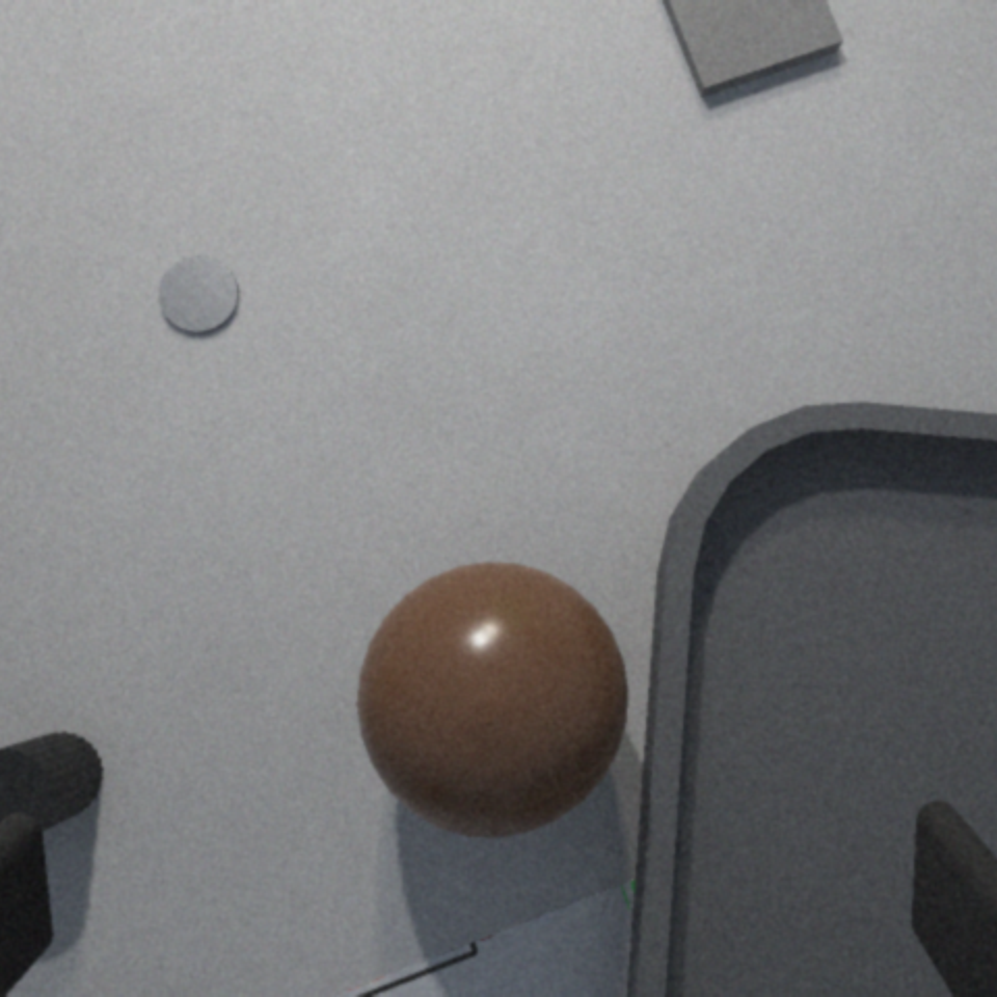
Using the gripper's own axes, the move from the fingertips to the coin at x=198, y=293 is 9.9 cm to the left, 7.5 cm up and 18.4 cm forward.
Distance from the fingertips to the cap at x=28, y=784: 18.4 cm.
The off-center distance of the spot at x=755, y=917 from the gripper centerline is 6.3 cm to the right.
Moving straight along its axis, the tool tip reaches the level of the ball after 9.6 cm.
